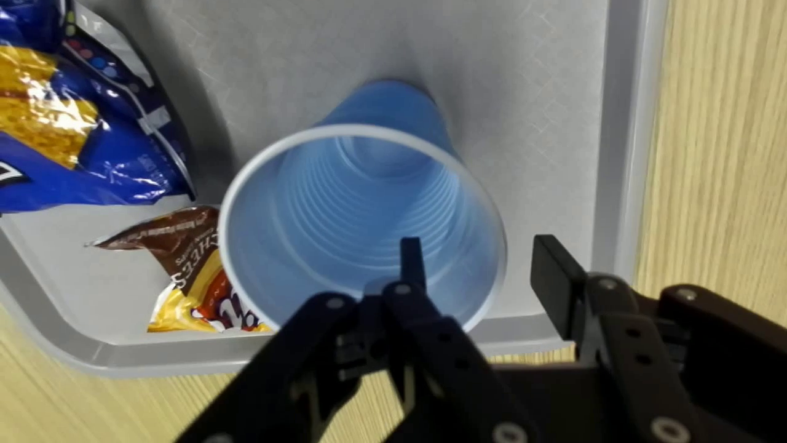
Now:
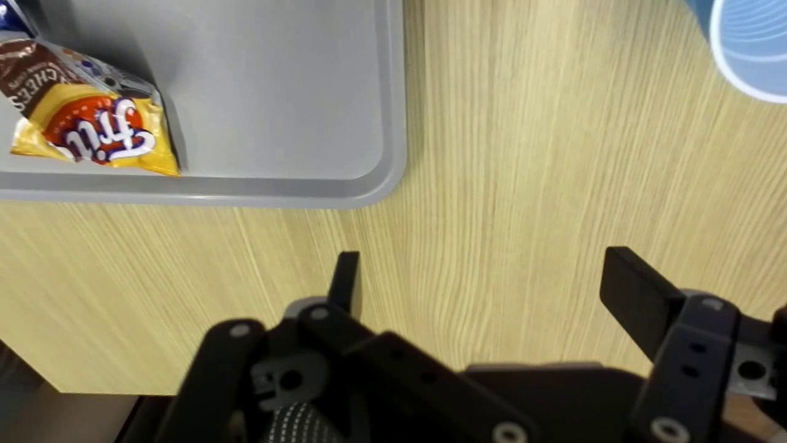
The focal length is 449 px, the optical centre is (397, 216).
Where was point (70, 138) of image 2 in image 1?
[223, 307]
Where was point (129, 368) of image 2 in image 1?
out of view
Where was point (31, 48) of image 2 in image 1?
[203, 215]
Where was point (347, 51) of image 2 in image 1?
[556, 171]
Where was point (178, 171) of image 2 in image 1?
hidden
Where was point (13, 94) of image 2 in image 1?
[177, 271]
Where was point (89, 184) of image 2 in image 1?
[227, 352]
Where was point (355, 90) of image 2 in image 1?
[561, 214]
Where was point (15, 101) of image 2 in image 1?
[177, 278]
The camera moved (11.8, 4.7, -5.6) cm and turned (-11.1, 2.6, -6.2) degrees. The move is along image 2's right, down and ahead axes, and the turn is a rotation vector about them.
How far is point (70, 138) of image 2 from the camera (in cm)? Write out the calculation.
Match in image 1: (223, 307)
Lens distortion: small
With the camera's turn undone = (223, 307) rotated by (11.1, -2.6, 6.2) degrees = (198, 199)
Shift in x = 198 - 70 = 128 px
Pixels from centre = 198 - 397 = -199 px
Depth = (focal length * move right - pixels from centre * move ahead) / shift = (449 * 11.8 - (-199) * (-5.6)) / 128 = (5298.2 - 1114.4) / 128 = 4183.8 / 128 = 32.7 cm
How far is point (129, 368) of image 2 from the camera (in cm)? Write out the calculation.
Match in image 1: out of view, so can't triangulate
Depth by eye ≈ 61.4 cm
